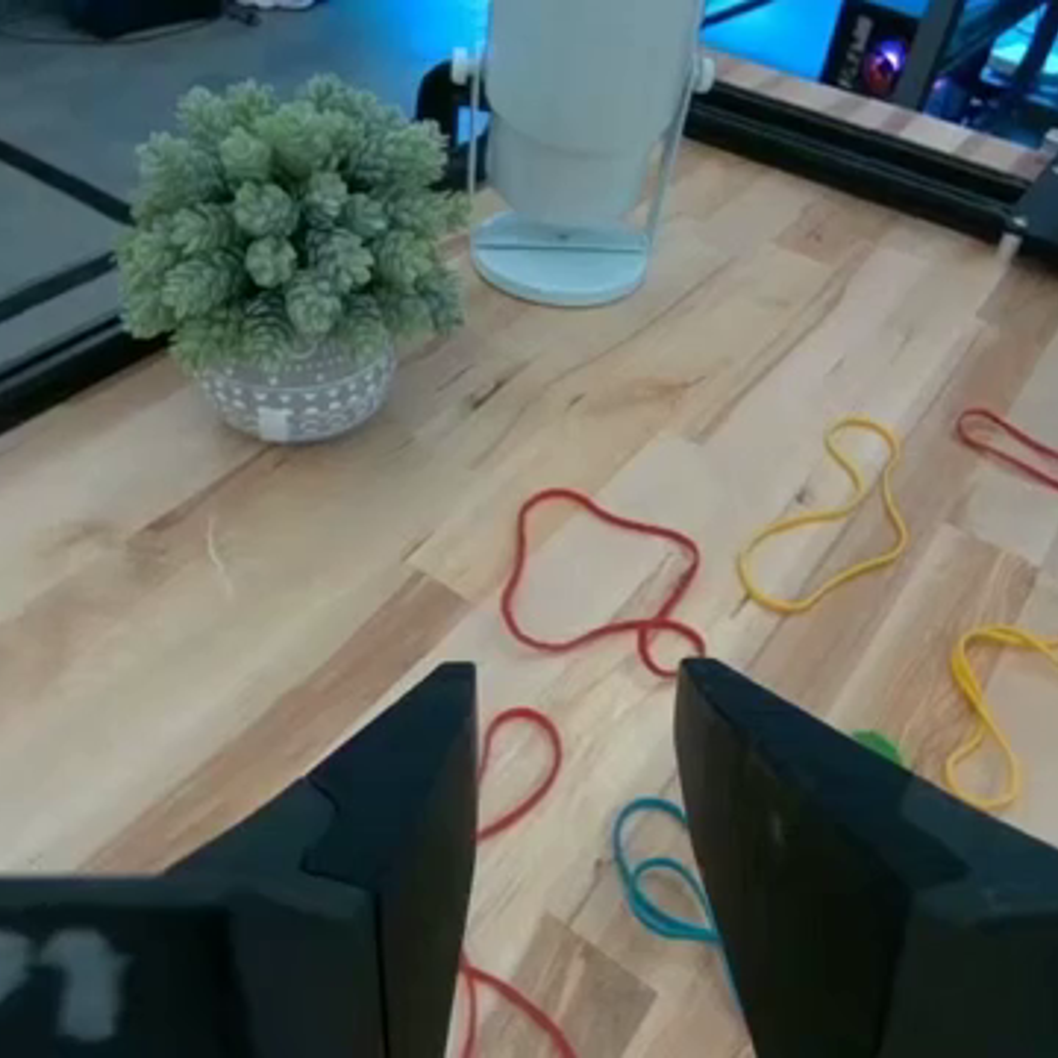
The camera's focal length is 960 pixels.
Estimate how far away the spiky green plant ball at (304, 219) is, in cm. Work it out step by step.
Actual span ≈ 13.4 cm
Endpoints: (131, 229), (466, 210)
Span in pixels = √((466 - 131)² + (229 - 210)²) = 336 px
Depth = focal length · actual span / span in pixels = 960 · 13.4 / 336 = 38.3 cm
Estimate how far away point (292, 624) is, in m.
0.363
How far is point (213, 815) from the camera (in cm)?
30.6
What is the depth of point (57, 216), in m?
2.196
